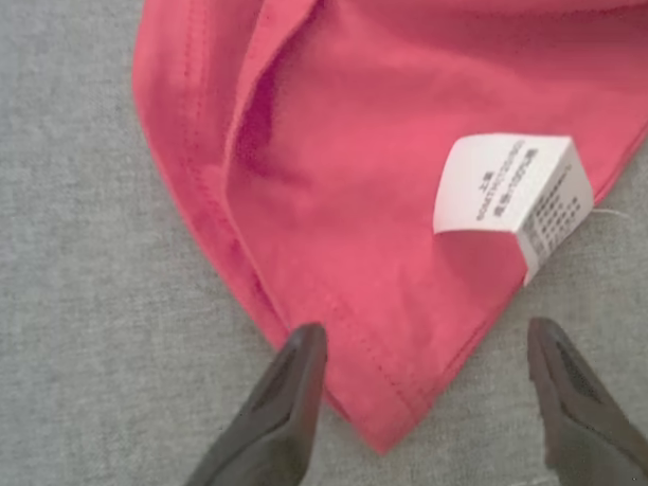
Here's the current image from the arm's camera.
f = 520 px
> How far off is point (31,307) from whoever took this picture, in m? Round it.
0.13 m
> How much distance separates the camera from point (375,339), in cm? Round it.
12 cm
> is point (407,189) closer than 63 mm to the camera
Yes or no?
no
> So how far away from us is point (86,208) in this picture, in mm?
141 mm
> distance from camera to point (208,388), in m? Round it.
0.13 m
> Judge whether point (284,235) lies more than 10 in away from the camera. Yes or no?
no
